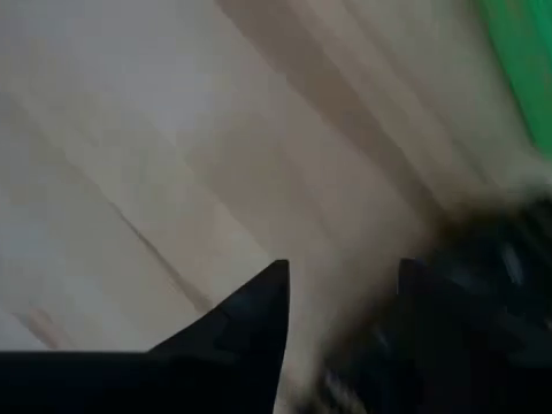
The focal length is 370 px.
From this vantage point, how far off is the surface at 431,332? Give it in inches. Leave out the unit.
3.2
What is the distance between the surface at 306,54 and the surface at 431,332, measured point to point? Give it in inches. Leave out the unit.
5.8
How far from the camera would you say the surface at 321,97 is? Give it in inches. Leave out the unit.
7.4
